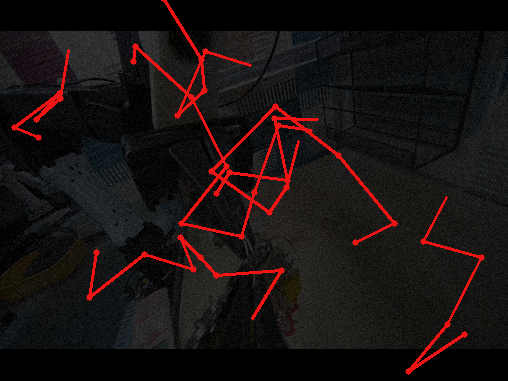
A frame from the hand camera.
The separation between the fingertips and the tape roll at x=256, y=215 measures 45 cm.
